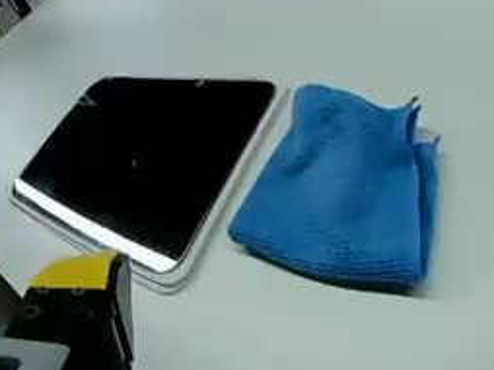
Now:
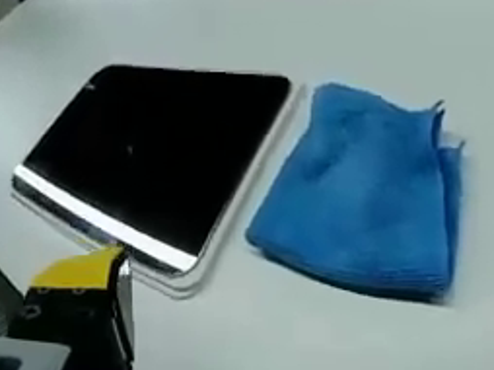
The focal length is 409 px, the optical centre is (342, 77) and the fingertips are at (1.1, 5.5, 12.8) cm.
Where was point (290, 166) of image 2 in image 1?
[272, 165]
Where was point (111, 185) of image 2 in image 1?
[104, 193]
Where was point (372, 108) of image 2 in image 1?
[351, 107]
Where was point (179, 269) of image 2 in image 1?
[166, 266]
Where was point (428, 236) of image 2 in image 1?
[402, 227]
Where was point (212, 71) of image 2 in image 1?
[203, 79]
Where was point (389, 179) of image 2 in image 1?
[365, 174]
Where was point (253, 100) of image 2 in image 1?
[240, 105]
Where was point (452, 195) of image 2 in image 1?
[427, 188]
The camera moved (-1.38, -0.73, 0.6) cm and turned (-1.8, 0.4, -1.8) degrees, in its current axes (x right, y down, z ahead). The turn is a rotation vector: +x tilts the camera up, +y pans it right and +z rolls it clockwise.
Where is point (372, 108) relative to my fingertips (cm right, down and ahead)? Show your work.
Same point in image 1: (351, 107)
Lens distortion: small
Without the rotation = (351, 107) rotated by (1.8, -0.4, 1.8) degrees = (347, 94)
Disparity in x = 347 - 372 = -25 px
Pixels from centre = 347 - 342 = 5 px
Depth = (focal length * move right - pixels from centre * move ahead) / disparity = (409 * (-1.38) - 5 * 0.6) / (-25) = (-564.42 - 3) / (-25) = -567.42 / (-25) = 22.7 cm
Right of the camera = (x - centre x) * depth / focal length = (372 - 342) * 22.7 / 409 = 1.7 cm
Down from the camera = (y - centre y) * depth / focal length = (108 - 77) * 22.7 / 409 = 1.7 cm
Offset = (right, down, depth) - fingertips = (1.7, 1.7, 22.7) - (1.1, 5.5, 12.8) = (0.6, -3.8, 9.9) cm
Between the fingers? no
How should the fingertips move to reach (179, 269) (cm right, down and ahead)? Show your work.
Same point in image 1: (166, 266)
Lens distortion: significant, but it mostly cancels in the depth
Without the rotation = (166, 266) rotated by (1.8, -0.4, 1.8) degrees = (159, 246)
Disparity in y = 246 - 269 = -23 px
Pixels from centre = 246 - 77 = 169 px
Depth = (focal length * move down - pixels from centre * move ahead) / disparity = (409 * (-0.73) - 169 * 0.6) / (-23) = (-298.57 - 101.4) / (-23) = -399.97 / (-23) = 17.4 cm
Right of the camera ≈ -8.0 cm
Down from the camera ≈ 9.5 cm
Offset = (right, down, depth) - fingertips = (-8.0, 9.5, 17.4) - (1.1, 5.5, 12.8) = (-9.1, 4.0, 4.6) cm
Between the fingers? no
